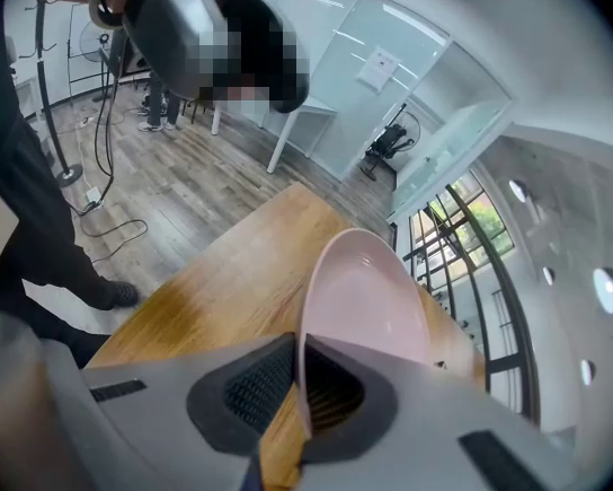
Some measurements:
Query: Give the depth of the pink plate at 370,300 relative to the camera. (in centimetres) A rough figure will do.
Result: 18
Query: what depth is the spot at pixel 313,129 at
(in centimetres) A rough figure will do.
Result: 201
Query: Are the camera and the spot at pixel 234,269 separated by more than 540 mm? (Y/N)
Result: N
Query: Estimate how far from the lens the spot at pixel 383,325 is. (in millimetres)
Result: 174
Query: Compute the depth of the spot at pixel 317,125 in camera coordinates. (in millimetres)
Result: 1969
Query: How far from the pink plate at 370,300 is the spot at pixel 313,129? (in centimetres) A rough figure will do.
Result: 243
